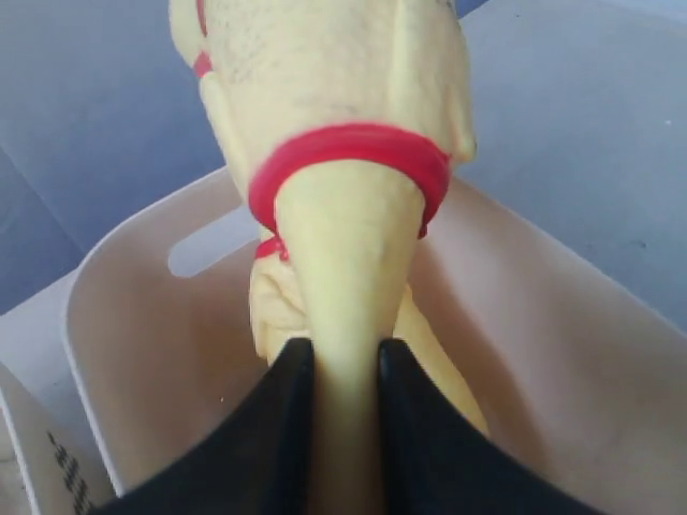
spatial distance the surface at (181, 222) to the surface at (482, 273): 15.0 centimeters.
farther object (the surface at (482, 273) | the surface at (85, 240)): The surface at (85, 240).
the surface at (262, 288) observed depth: 23.9 centimeters.
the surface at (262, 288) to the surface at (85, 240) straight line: 39.9 centimeters.
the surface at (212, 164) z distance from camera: 62.2 centimeters.
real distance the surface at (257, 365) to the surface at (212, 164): 34.0 centimeters.
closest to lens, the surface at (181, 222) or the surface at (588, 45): The surface at (181, 222).
